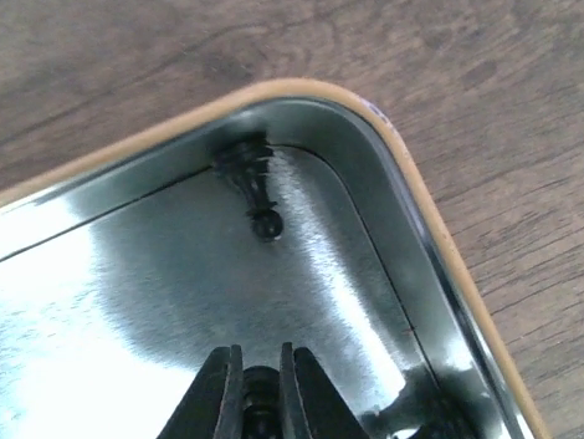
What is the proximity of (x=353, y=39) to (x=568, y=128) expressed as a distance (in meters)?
0.07

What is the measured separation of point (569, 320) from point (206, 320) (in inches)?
3.84

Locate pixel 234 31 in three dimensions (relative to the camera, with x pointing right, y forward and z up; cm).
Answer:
(-1.6, 13.5, 5.3)

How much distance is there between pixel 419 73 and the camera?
13.8cm

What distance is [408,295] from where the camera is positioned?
4.94 inches

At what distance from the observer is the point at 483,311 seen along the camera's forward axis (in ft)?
0.26

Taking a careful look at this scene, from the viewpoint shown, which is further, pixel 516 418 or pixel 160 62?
pixel 160 62

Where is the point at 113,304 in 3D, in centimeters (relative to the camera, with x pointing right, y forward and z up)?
(-4.8, 12.7, -2.3)

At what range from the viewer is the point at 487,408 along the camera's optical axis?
0.10 m

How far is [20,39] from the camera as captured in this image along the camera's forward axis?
0.429 ft

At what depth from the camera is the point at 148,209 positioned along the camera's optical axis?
5.06 inches

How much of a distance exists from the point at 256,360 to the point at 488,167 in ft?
0.27

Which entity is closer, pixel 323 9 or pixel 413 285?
pixel 413 285

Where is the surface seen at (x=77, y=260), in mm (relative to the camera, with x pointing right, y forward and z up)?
(-58, 127, -11)

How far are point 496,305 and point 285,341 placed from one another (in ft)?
0.19

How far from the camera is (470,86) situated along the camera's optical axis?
5.46 inches

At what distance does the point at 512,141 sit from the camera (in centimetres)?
13.9

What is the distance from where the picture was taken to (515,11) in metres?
0.14

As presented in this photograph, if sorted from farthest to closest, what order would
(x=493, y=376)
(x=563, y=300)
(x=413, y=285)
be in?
(x=563, y=300), (x=413, y=285), (x=493, y=376)

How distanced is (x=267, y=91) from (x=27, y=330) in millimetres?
96

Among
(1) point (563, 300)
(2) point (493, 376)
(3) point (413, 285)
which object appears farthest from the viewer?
(1) point (563, 300)

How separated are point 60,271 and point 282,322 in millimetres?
61

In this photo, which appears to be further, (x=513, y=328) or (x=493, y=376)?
(x=513, y=328)
